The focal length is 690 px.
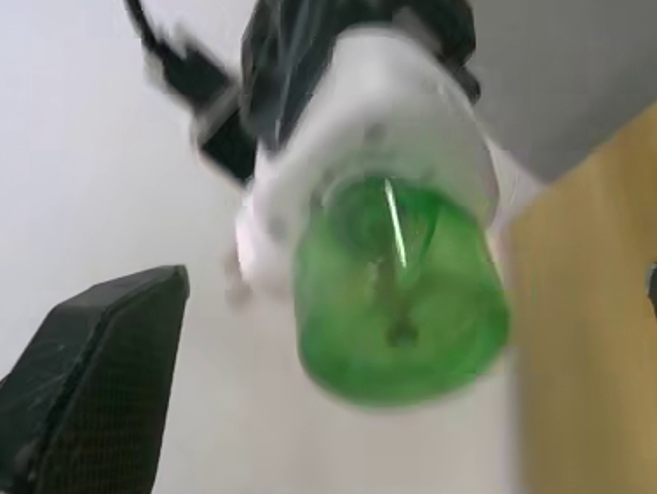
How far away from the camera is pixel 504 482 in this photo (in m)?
0.402

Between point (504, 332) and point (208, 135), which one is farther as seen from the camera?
point (208, 135)

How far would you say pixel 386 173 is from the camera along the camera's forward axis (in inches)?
5.64

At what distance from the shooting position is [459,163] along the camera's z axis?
149 mm

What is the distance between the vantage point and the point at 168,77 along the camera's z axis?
241 mm

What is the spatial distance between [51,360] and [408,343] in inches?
3.10

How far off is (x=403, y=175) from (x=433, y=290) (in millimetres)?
28

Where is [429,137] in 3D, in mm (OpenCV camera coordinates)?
(21, -23, 145)

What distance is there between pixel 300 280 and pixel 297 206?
0.019 m

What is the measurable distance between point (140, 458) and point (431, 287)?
0.218 ft

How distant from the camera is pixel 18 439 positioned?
62 mm

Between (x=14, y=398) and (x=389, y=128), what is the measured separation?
9.5 centimetres

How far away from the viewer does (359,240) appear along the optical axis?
13.6 cm

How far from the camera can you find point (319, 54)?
0.171 m

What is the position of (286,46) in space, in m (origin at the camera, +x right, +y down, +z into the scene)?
(-0.011, -0.052, 0.178)

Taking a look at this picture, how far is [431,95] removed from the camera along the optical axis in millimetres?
145

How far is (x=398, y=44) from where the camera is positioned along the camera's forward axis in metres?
0.160

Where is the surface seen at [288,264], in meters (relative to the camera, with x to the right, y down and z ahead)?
(-0.009, 0.004, 0.160)
